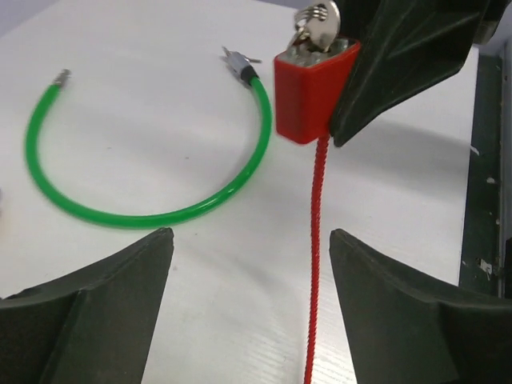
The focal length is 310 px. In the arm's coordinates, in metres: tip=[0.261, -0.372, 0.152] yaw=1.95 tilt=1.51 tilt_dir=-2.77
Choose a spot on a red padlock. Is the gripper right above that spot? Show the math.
Red padlock: pixel (310, 80)
Spot straight below the gripper: (251, 315)
Gap right in the picture ≈ 0.020 m
Gap up in the picture ≈ 0.018 m
Picture right, in the arm's axes = (cos(yaw), sin(yaw)) = (cos(1.95), sin(1.95)) = (-0.370, 0.929)
Picture up, in the arm's axes = (-sin(yaw), cos(yaw)) = (-0.929, -0.370)
Move = gap right × picture right + gap up × picture up = 0.020 × (-0.370, 0.929) + 0.018 × (-0.929, -0.370) = (-0.024, 0.012) m
New position = tip + move = (0.261, -0.372) + (-0.024, 0.012) = (0.237, -0.360) m
Length of the move = √((-0.024)² + 0.012²) = 0.027 m
Lined up (within 0.02 m)? 0.027 ≥ 0.02, so no
